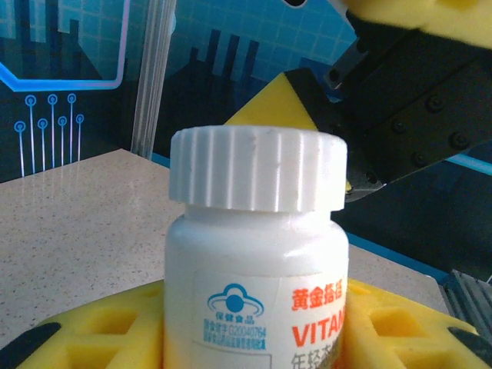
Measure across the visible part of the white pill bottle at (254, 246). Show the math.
Real span ≈ 3.8 cm
Endpoints: (165, 246), (347, 248)
Span in pixels = sqrt((347 - 165)^2 + (248 - 246)^2) = 182 px
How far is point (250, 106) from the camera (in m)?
0.116
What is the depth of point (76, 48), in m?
0.493
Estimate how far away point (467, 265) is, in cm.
57.1
